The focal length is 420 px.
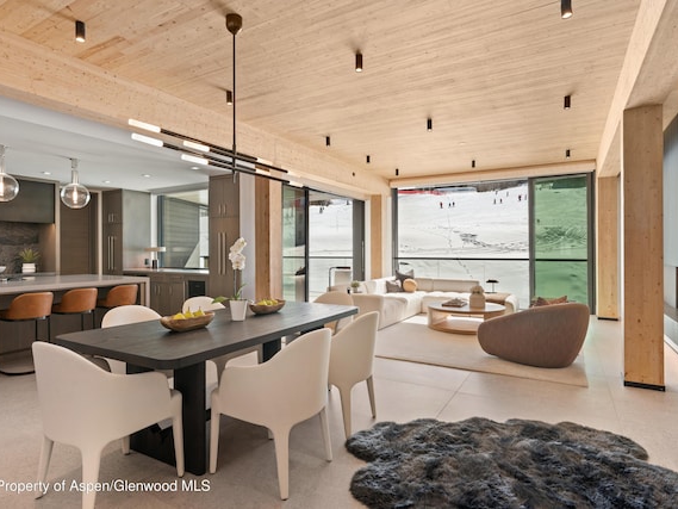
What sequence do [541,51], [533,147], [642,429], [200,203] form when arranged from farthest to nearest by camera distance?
[200,203], [533,147], [541,51], [642,429]

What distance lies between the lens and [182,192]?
26.7ft

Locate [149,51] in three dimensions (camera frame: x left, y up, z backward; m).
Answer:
(1.53, 1.63, -3.31)

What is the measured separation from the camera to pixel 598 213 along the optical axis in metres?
7.24

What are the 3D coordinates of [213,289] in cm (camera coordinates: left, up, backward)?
(191, -53, -631)

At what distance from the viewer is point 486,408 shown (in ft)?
10.7

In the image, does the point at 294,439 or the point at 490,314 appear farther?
the point at 490,314

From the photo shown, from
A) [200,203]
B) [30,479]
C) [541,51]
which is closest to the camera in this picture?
[30,479]

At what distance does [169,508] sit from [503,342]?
365cm

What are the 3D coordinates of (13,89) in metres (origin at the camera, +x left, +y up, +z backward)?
(2.39, 1.21, -3.00)

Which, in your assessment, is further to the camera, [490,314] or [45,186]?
[45,186]

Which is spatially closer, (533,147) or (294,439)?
(294,439)

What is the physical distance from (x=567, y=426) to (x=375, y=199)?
22.7ft

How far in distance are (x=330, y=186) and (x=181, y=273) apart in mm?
3074

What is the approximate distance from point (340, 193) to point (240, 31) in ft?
18.5

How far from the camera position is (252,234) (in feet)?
20.1

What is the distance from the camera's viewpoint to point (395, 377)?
13.3ft

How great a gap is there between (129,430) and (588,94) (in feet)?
16.4

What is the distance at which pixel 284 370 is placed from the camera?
2.11m

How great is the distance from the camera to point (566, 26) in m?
3.07

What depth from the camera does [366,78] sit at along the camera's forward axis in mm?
3878

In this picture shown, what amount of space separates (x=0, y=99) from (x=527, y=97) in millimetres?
4977

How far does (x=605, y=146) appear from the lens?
5.47 metres
